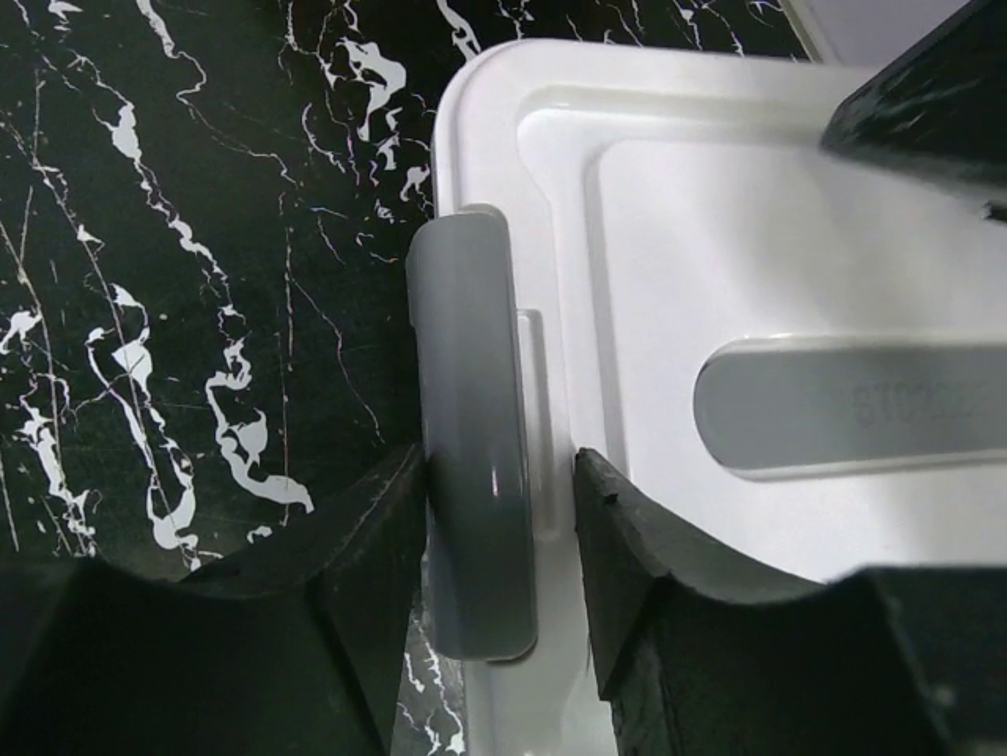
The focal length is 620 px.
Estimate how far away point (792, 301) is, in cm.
16.4
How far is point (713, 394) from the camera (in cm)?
15.4
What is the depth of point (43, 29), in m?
0.288
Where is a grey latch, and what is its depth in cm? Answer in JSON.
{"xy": [480, 599], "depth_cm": 12.8}
